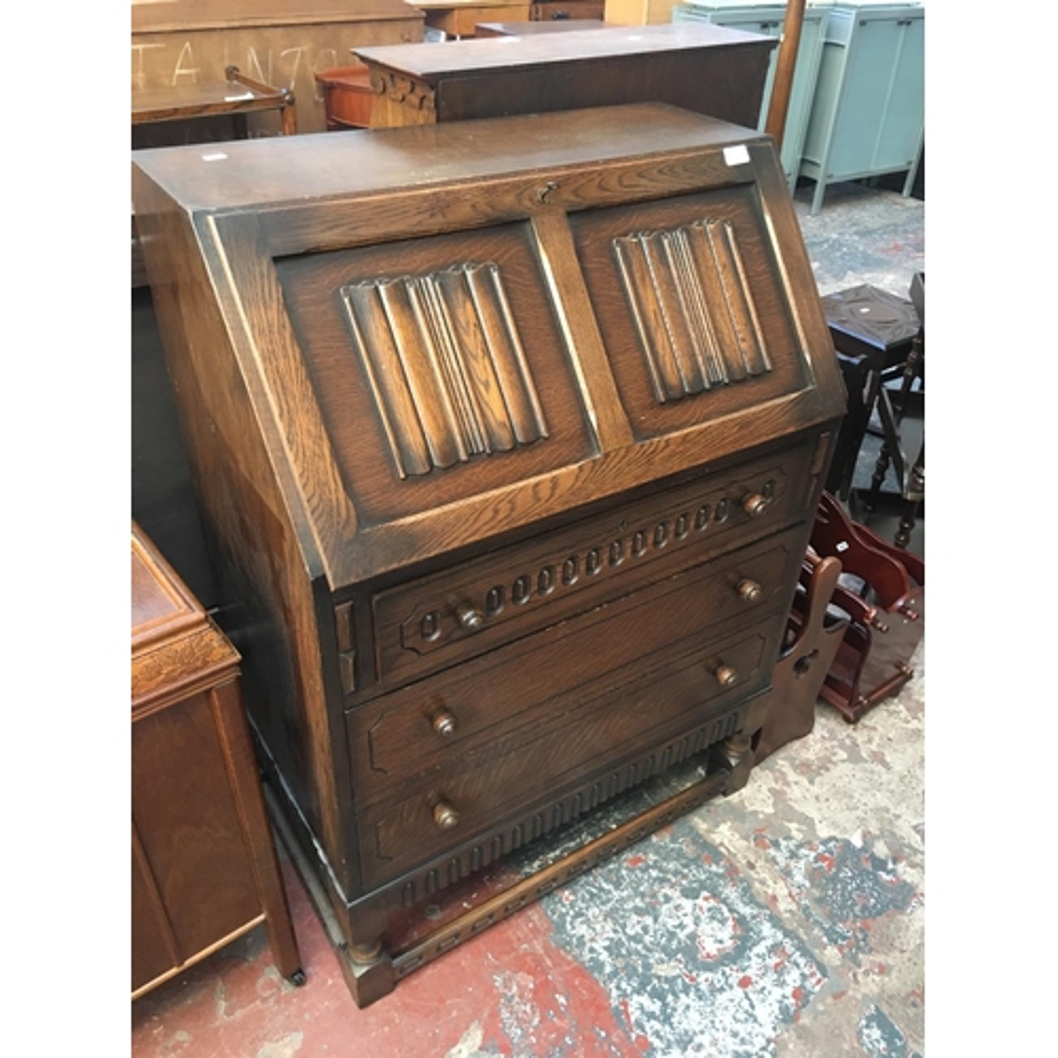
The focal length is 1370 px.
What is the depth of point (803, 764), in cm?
236.6
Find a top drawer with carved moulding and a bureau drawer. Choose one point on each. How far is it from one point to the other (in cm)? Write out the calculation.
Top drawer with carved moulding: pixel (580, 563), depth ≈ 171.7 cm
Bureau drawer: pixel (563, 665), depth ≈ 180.7 cm
Gap across the image ≈ 13.7 cm
Depth gap = 180.7 − 171.7 = 9.0 cm
Distance = √(gap across the image² + depth gap²) = √(13.7² + 9.0²) = 16.4 cm
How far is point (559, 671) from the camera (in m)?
1.807
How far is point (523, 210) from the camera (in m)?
1.611
